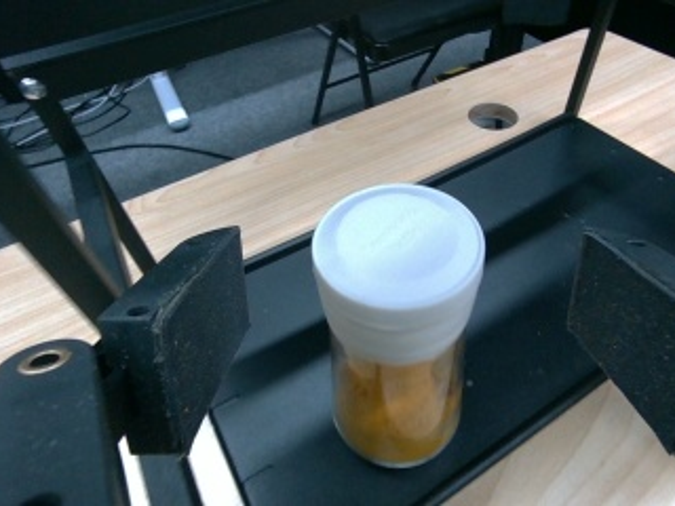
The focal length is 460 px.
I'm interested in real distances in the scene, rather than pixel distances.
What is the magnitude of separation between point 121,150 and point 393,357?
1.658m

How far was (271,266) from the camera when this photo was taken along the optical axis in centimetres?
33.2

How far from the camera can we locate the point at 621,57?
508mm

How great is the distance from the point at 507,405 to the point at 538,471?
0.118 ft

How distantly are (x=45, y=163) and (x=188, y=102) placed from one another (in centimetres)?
52.3

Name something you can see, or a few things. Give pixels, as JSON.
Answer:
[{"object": "glass jar", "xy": [397, 334]}]

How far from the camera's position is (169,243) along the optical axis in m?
0.377

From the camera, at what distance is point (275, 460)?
24.1 cm

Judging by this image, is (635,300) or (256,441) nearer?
(635,300)

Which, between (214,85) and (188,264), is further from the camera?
(214,85)

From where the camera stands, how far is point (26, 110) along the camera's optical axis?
179.0cm

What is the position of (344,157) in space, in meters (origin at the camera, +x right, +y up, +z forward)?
(0.008, 0.090, 0.432)

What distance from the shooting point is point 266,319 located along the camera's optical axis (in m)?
0.301

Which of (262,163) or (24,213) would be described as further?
(262,163)

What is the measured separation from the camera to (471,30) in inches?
45.91

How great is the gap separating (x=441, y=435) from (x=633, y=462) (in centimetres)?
11.4

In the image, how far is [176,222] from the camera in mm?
393

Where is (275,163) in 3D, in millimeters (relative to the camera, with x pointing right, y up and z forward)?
(-57, 84, 436)
